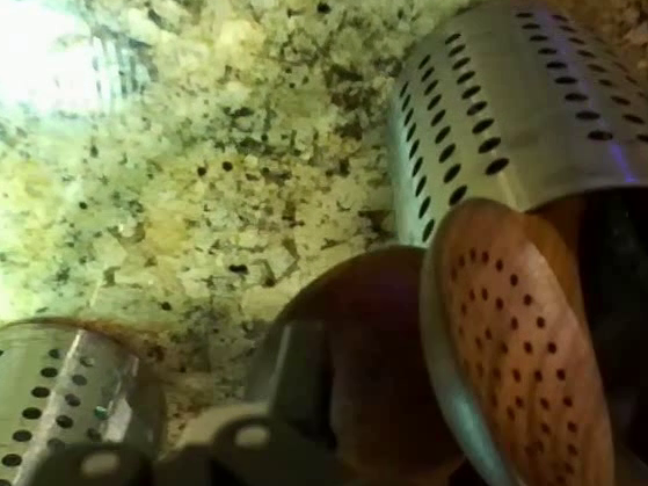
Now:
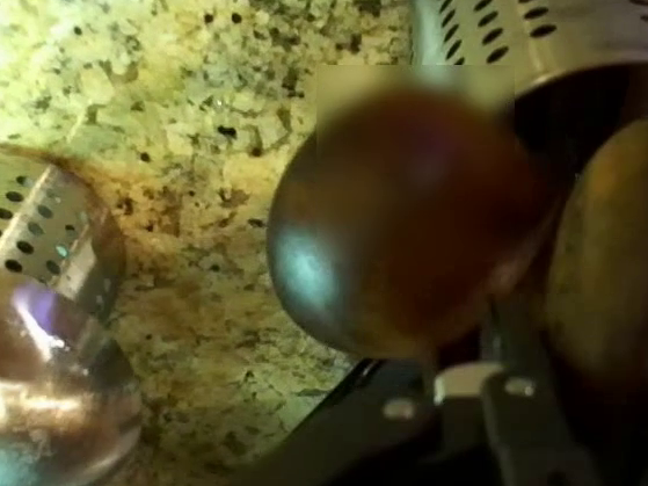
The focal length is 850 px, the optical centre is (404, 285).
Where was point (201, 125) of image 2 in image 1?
[213, 268]
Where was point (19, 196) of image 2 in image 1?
[53, 371]
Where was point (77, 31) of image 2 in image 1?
[82, 206]
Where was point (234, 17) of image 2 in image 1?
[225, 166]
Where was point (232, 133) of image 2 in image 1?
[243, 270]
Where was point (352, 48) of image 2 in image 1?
[342, 171]
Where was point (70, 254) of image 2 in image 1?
[107, 414]
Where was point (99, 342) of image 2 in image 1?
out of view
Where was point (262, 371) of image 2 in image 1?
hidden
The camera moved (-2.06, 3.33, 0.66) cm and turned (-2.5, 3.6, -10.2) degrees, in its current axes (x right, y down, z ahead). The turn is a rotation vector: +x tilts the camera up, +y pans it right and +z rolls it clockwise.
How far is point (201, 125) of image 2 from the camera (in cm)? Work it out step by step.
Match in image 1: (213, 268)
Lens distortion: small
With the camera's turn undone = (213, 268) rotated by (2.5, -3.6, 10.2) degrees = (165, 191)
Parallax in y = 191 - 125 = 66 px
Pixels from centre = 191 - 285 = -94 px
Depth = (focal length * move down - pixels from centre * move ahead) / parallax = (850 * 3.33 - (-94) * 0.66) / 66 = (2830.5 - (-62.04)) / 66 = 2892.54 / 66 = 43.8 cm
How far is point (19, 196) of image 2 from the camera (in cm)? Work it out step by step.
Match in image 1: (53, 371)
Lens distortion: small
With the camera's turn undone = (53, 371) rotated by (2.5, -3.6, 10.2) degrees = (-17, 266)
Parallax in y = 266 - 196 = 70 px
Pixels from centre = 266 - 285 = -19 px
Depth = (focal length * move down - pixels from centre * move ahead) / parallax = (850 * 3.33 - (-19) * 0.66) / 70 = (2830.5 - (-12.54)) / 70 = 2843.04 / 70 = 40.6 cm
